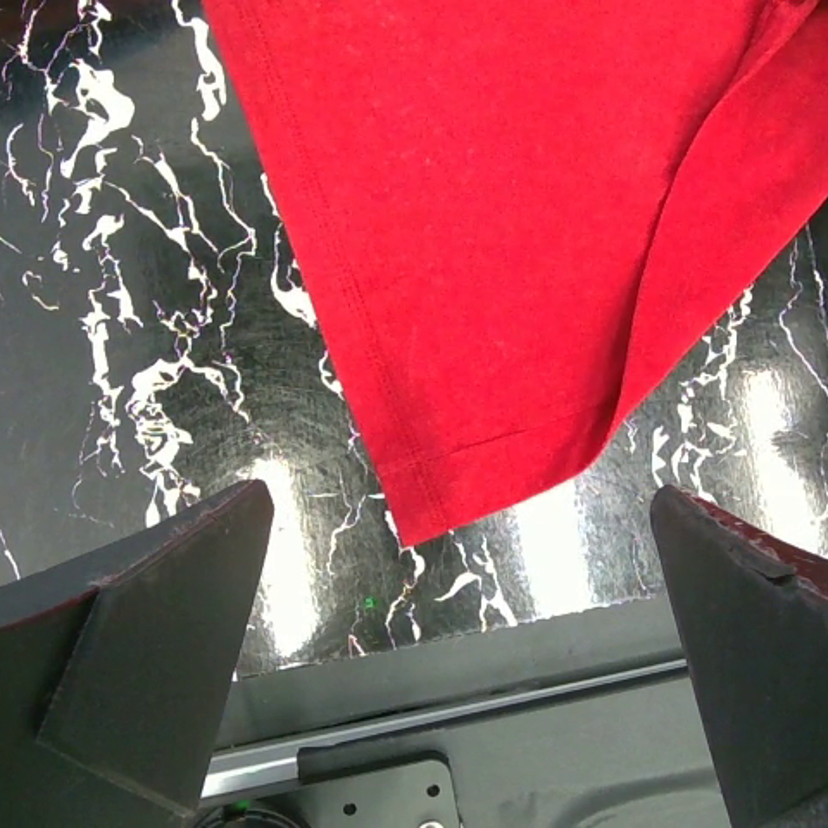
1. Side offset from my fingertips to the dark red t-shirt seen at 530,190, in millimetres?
31 mm to the right.
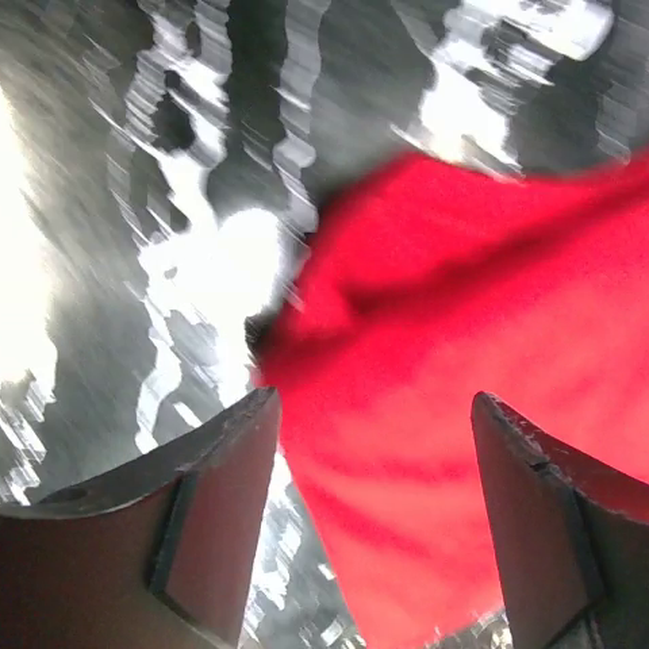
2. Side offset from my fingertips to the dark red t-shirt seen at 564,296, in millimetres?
81 mm to the right.
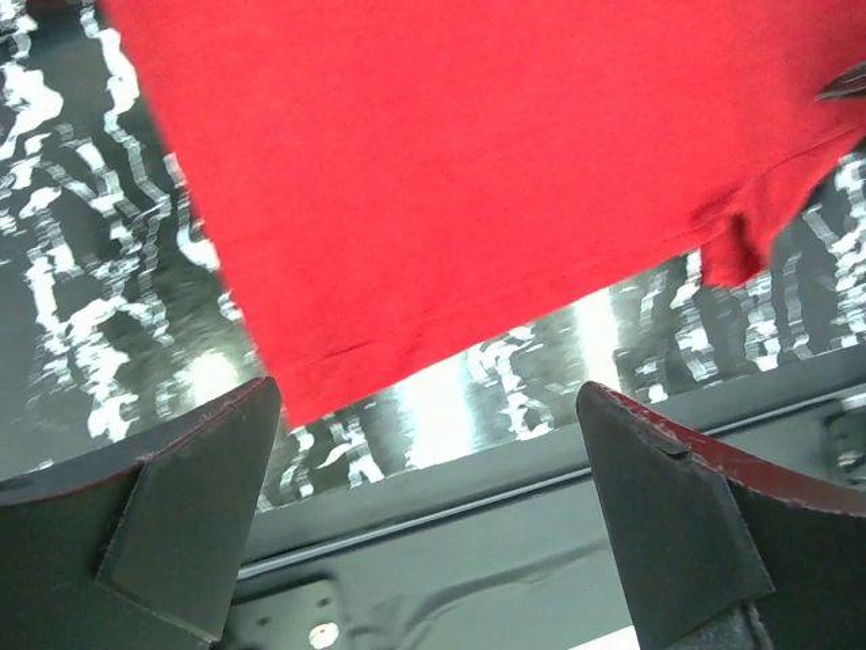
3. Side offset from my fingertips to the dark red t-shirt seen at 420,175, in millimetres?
10 mm to the left.
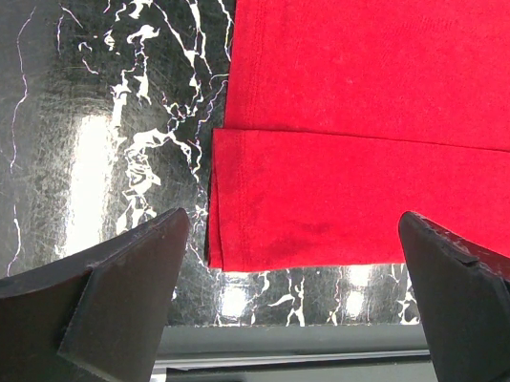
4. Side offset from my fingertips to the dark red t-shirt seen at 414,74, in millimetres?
109 mm to the right.
